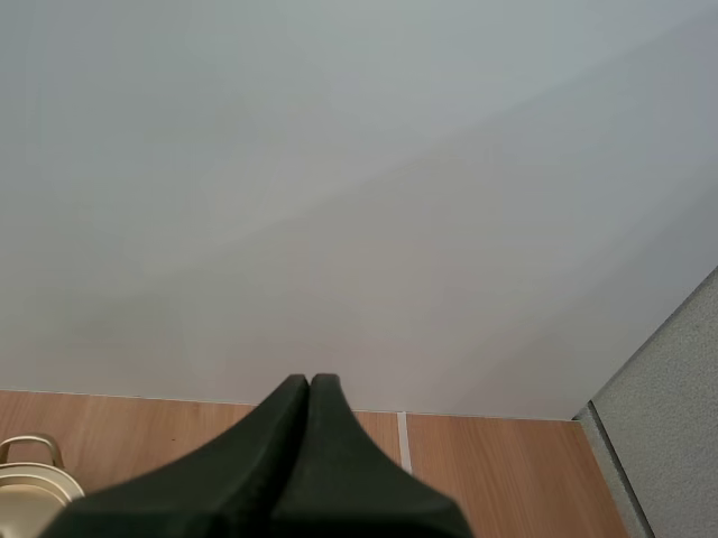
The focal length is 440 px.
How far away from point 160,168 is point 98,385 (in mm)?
354

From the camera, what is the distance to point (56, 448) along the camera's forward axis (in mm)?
433

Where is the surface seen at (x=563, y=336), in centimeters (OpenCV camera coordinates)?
(23.1, 7.2, 49.5)

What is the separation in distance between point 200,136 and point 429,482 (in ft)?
1.533

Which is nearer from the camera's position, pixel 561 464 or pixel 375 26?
pixel 375 26

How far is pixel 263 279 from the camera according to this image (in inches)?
16.51

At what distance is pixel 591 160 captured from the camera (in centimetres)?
33.9

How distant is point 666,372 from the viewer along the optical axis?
0.486 metres

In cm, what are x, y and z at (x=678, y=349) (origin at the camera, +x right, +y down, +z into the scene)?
(34.7, 8.3, 47.2)

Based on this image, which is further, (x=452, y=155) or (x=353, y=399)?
(x=353, y=399)

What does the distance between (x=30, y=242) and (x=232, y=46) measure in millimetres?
263

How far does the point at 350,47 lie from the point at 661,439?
52.6 centimetres

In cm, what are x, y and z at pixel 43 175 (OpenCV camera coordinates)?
(-24.8, -7.6, 33.5)

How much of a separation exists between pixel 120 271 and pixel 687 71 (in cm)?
48.4

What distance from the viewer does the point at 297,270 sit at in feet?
1.352

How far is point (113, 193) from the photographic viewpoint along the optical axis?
34.8 cm

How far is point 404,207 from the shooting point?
0.365m

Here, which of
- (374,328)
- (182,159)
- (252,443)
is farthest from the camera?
(374,328)

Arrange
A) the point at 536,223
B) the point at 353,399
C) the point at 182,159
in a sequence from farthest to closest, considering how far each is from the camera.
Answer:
the point at 353,399, the point at 536,223, the point at 182,159

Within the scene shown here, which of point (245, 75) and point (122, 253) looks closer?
point (245, 75)

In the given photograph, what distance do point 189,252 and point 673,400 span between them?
0.533m

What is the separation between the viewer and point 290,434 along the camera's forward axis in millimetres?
85

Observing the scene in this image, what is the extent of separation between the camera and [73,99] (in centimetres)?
29.5
